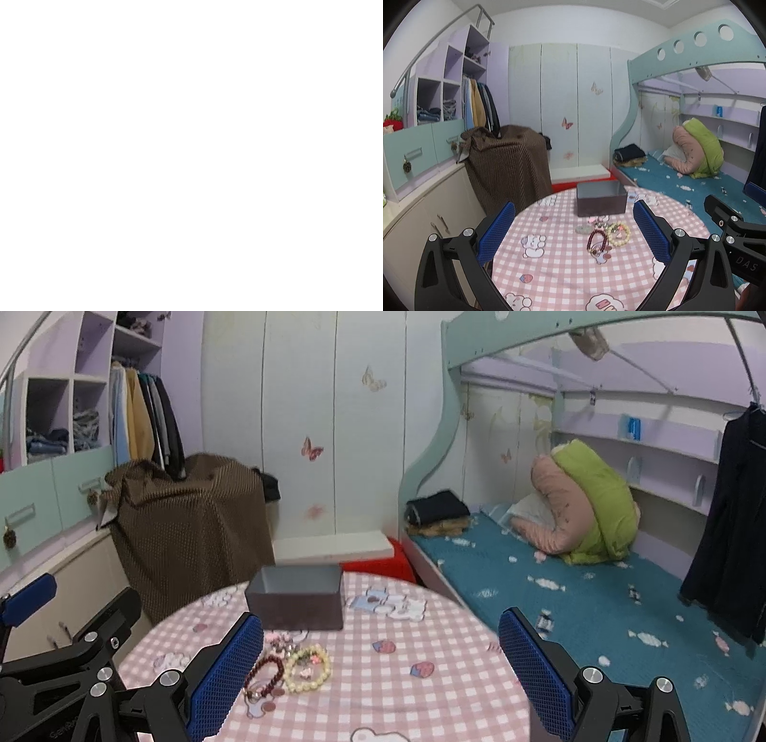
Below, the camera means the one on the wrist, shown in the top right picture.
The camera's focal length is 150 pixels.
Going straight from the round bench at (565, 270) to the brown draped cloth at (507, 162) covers 74.3 centimeters.
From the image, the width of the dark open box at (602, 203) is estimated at 14.4 centimeters.
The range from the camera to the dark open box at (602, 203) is 39.5 centimeters.
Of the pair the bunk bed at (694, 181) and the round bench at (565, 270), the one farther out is the bunk bed.
